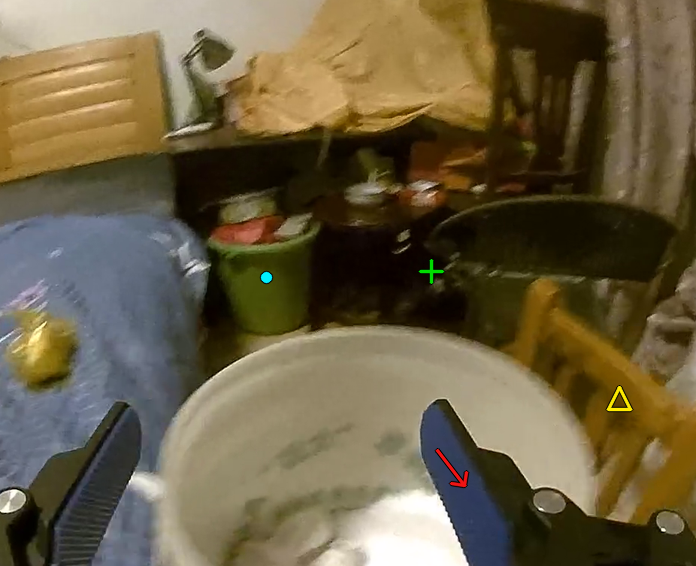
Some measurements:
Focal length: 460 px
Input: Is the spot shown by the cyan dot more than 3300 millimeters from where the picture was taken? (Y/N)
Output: N.
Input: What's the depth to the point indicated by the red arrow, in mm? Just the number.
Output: 91
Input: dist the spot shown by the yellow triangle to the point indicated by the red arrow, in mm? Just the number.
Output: 332
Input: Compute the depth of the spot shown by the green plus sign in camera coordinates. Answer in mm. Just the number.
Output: 1453
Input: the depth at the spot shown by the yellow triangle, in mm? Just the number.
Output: 341
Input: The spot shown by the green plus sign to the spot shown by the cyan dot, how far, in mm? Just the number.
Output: 517
